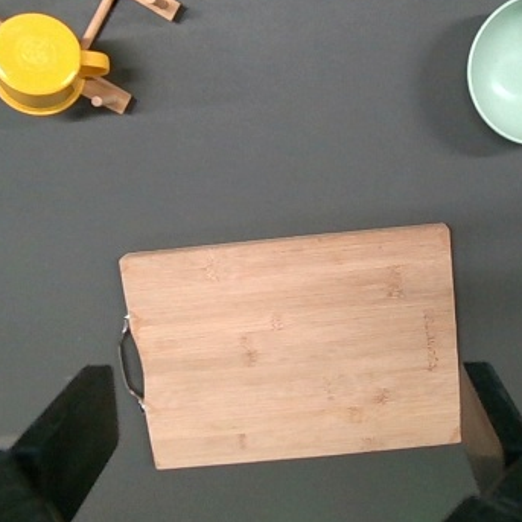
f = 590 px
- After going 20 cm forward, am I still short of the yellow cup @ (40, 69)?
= Yes
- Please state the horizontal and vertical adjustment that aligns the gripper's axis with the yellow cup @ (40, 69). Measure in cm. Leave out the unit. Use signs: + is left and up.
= [21.7, 12.2]
